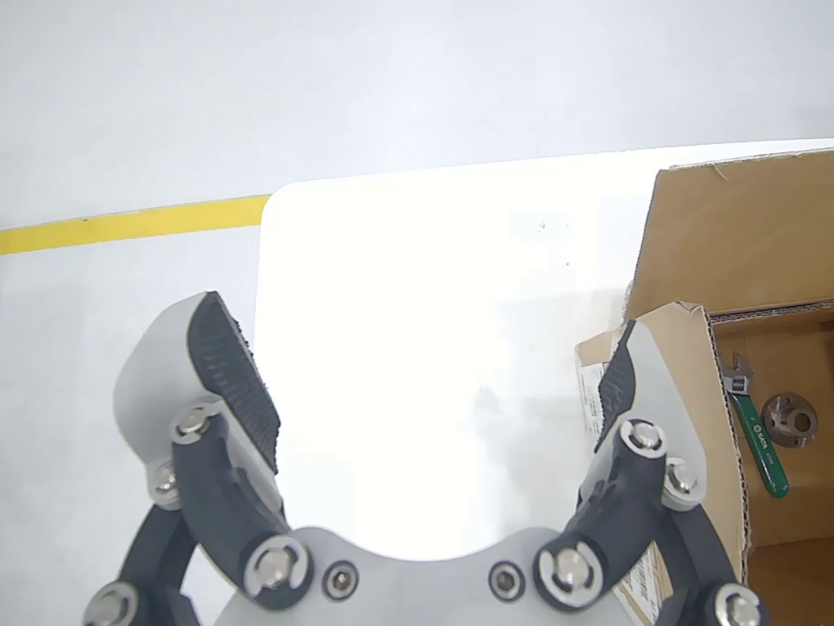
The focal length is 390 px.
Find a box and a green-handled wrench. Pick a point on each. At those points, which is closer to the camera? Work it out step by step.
Box: pixel (825, 267), depth ≈ 24.9 cm
Green-handled wrench: pixel (742, 390), depth ≈ 40.1 cm
Comparison: 24.9 < 40.1
Closer to the camera: box
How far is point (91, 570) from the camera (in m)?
1.10
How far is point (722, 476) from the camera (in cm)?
16.8
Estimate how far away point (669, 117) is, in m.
1.15
